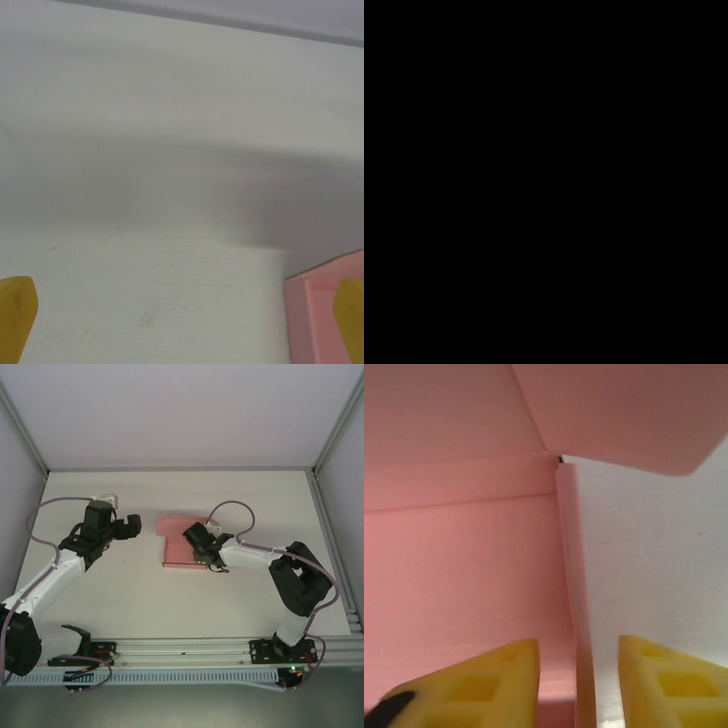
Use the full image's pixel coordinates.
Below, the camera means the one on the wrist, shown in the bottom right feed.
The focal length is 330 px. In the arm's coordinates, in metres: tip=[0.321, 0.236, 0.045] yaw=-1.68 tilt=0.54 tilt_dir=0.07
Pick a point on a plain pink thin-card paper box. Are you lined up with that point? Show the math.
Plain pink thin-card paper box: pixel (427, 576)
Where the gripper would land: (583, 627)
Error right in the image ≈ -0.059 m
Error up in the image ≈ 0.018 m
Image right, in the arm's axes = (cos(yaw), sin(yaw)) = (cos(-1.68), sin(-1.68)) = (-0.109, -0.994)
Image up, in the arm's axes = (-sin(yaw), cos(yaw)) = (0.994, -0.109)
Move = error right × image right + error up × image up = -0.059 × (-0.109, -0.994) + 0.018 × (0.994, -0.109) = (0.024, 0.057) m
New position = tip + move = (0.321, 0.236) + (0.024, 0.057) = (0.345, 0.293) m
Length of the move = √(0.024² + 0.057²) = 0.062 m
Lined up (within 0.02 m)? 0.062 ≥ 0.02, so no
